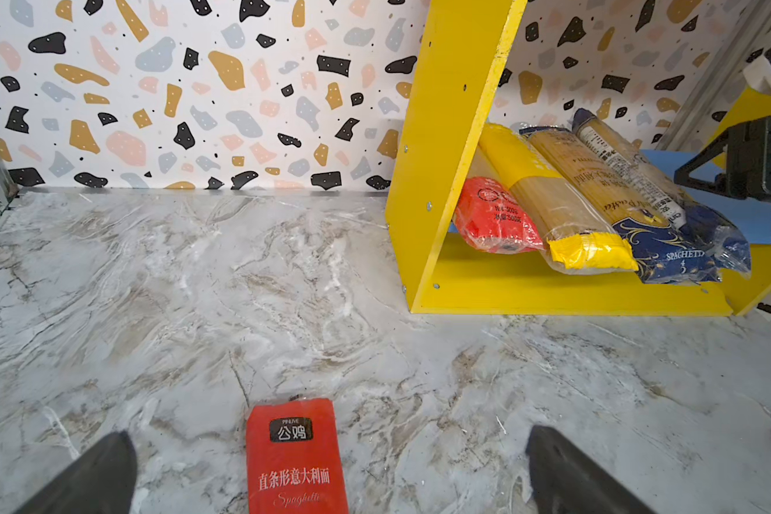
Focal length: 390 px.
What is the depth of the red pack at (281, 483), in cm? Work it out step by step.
Physical size ≈ 8.2 cm
Opposite edges: (248, 486), (343, 480)
Size in the image = sqrt((343 - 248)^2 + (486 - 480)^2) = 95 px
Depth = focal length * physical size / size in the image = 390 * 8.2 / 95 = 33.7 cm
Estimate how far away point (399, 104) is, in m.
0.659
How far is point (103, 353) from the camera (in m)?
0.432
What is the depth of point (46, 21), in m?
0.512
